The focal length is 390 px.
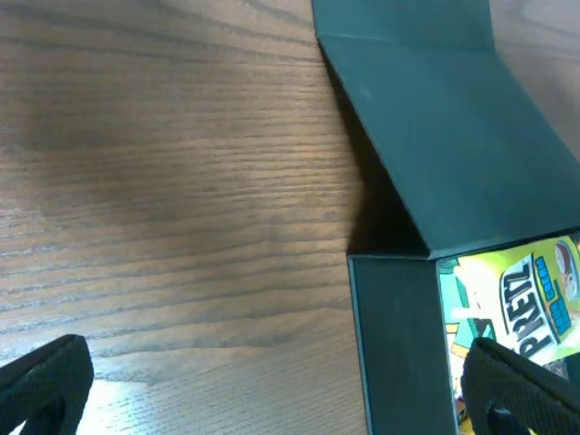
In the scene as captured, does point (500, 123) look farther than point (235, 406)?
Yes

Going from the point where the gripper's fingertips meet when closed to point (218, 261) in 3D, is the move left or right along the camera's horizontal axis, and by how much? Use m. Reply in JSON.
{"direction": "left", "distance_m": 0.041}

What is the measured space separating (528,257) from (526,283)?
1.6cm

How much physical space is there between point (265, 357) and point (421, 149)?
0.170 meters

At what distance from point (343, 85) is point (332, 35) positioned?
5.3cm

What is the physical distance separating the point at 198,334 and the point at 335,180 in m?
0.143

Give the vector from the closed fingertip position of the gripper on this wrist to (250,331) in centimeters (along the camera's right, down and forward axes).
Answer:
(-2.1, 4.0, 15.9)

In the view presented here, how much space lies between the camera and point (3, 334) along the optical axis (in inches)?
7.61

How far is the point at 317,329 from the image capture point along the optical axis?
27.7 centimetres

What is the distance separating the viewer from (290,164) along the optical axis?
27.4 cm

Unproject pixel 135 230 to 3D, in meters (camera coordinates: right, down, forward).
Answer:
(-0.090, 0.007, 0.225)

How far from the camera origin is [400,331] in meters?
0.253

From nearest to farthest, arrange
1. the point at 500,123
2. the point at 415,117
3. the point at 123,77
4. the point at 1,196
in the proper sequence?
the point at 1,196
the point at 123,77
the point at 415,117
the point at 500,123

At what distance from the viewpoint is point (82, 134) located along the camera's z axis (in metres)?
0.215

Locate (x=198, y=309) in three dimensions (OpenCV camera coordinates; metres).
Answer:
(-0.056, 0.057, 0.240)

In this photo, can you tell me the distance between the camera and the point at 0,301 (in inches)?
7.62

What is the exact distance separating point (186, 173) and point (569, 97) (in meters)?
0.427

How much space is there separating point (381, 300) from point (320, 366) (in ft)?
0.210

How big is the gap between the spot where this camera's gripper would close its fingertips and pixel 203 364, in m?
0.163

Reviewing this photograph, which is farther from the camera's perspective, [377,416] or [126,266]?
[377,416]

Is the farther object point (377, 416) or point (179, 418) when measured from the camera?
point (377, 416)

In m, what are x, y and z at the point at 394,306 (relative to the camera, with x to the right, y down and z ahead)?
(0.067, 0.057, 0.256)

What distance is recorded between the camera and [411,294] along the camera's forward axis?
241mm

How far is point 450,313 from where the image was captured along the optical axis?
8.85 inches

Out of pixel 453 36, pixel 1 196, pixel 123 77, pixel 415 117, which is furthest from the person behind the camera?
pixel 453 36

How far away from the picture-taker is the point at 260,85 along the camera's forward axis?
0.267 m

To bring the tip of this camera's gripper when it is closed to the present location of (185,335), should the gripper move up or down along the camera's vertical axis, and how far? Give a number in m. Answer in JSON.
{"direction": "down", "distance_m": 0.038}
